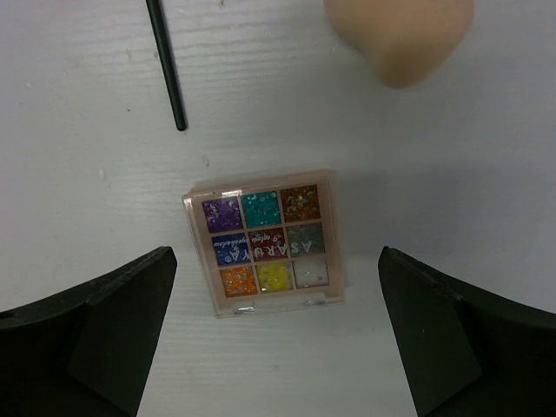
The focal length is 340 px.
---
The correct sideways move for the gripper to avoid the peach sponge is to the left.
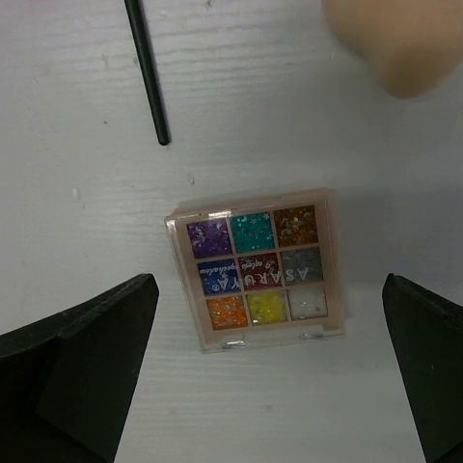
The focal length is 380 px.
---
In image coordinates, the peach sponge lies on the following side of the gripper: right.
